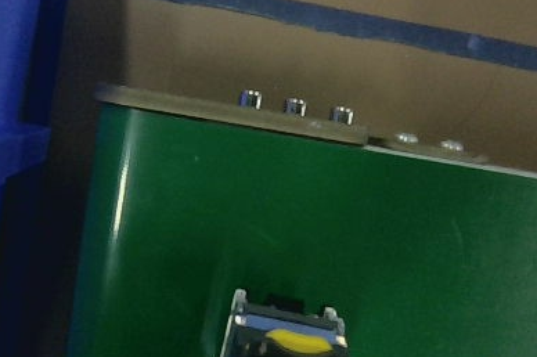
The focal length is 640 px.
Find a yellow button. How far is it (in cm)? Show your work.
Pixel: (303, 343)
Endpoints: (266, 336), (331, 350)
Apparent span = √((331 − 266)² + (350 − 336)²) = 66 px
Actual span ≈ 1.6 cm
Depth = focal length × actual span / apparent span = 640 × 1.6 / 66 = 15.5 cm
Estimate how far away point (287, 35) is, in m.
0.254
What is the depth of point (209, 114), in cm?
18.4
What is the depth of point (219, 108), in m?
0.185
